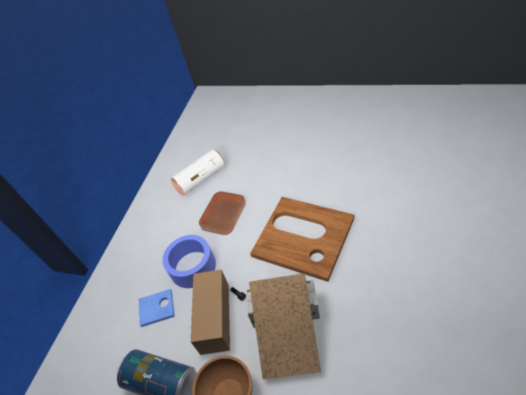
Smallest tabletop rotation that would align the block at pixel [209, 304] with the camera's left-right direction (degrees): 86
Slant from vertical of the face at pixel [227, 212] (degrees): 90
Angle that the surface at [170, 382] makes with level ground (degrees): 11
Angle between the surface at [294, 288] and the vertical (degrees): 58
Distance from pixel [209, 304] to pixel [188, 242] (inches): 7
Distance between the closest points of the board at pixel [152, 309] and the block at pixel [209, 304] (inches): 2
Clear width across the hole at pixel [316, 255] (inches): 1
